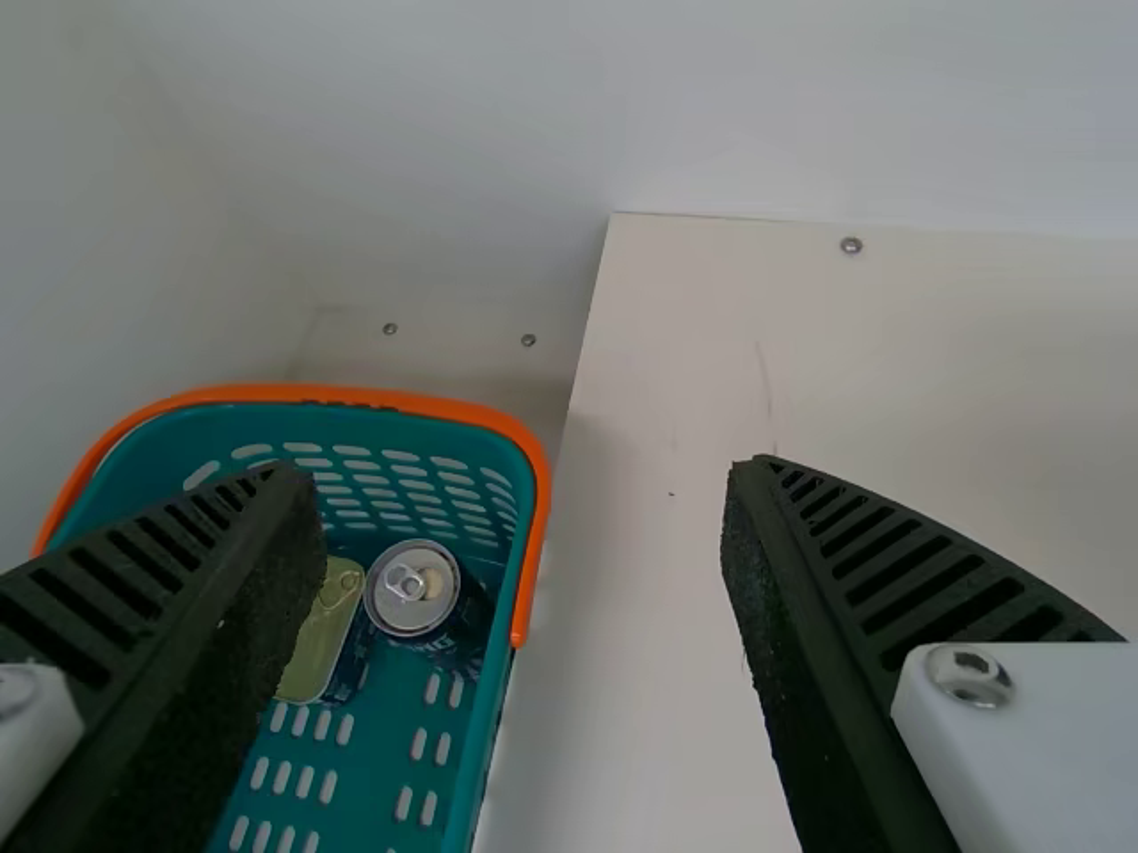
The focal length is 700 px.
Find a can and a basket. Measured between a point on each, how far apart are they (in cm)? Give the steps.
Can: pixel (424, 603), depth ≈ 37.6 cm
Basket: pixel (381, 773), depth ≈ 47.7 cm
Gap in the image plane ≈ 15.5 cm
Depth gap = 47.7 − 37.6 = 10.1 cm
Distance = √(gap in the image plane² + depth gap²) = √(15.5² + 10.1²) = 18.5 cm
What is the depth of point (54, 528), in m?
0.37
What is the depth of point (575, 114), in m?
0.44
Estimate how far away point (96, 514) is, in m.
0.38
